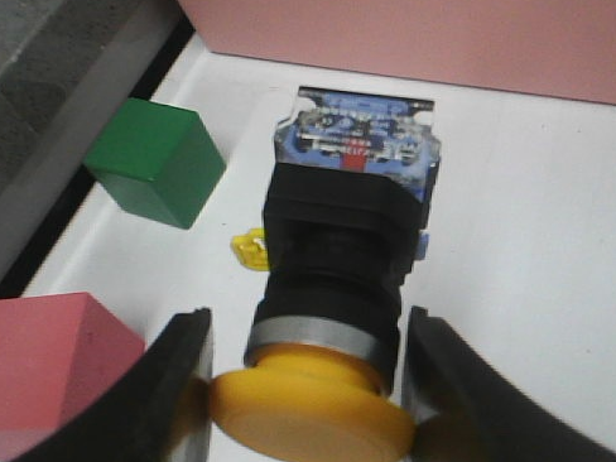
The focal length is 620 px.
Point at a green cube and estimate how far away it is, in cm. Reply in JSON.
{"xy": [155, 160], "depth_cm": 30.5}
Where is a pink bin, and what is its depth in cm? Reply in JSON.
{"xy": [605, 22], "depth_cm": 28.0}
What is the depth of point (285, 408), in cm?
9.6
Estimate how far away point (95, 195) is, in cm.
35.8
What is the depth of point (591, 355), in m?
0.263
